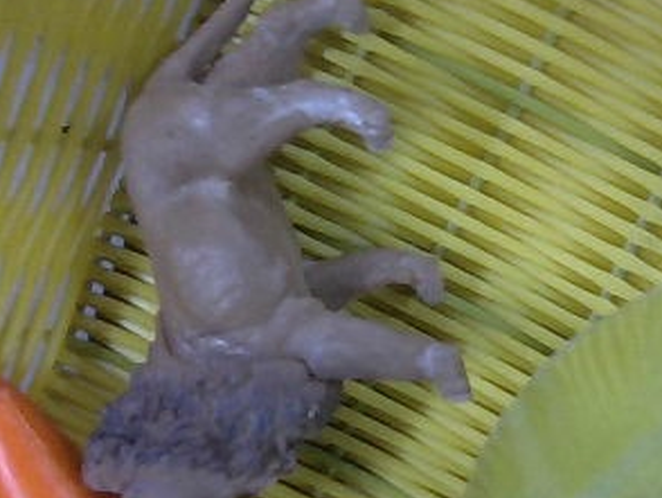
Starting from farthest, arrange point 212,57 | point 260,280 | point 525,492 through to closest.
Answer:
1. point 212,57
2. point 260,280
3. point 525,492

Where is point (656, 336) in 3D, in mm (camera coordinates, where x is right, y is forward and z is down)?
(42, 132, 11)

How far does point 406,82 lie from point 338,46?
0.62 inches

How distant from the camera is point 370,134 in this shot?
0.195 m

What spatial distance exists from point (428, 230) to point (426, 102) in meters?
0.027

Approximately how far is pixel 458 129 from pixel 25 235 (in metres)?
0.089

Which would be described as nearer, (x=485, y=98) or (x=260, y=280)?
(x=260, y=280)

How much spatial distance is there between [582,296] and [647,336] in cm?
8.3

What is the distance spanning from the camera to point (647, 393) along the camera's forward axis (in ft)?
0.397

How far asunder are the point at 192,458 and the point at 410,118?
0.082 m

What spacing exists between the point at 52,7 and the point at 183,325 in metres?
0.062

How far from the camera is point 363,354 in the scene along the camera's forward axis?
0.630 ft

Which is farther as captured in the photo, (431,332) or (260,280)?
(431,332)

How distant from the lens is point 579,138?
0.703ft

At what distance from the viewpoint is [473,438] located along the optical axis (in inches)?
8.86

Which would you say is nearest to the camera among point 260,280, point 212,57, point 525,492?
point 525,492

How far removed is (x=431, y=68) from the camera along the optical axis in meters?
0.218

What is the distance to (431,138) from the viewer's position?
0.219m

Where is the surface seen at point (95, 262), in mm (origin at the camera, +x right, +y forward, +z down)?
(-50, 232, 3)

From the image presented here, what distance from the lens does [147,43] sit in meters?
0.218

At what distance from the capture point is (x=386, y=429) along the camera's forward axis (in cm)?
22.8

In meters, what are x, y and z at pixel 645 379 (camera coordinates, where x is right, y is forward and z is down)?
(0.038, 0.124, 0.016)

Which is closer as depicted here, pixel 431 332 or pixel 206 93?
pixel 206 93
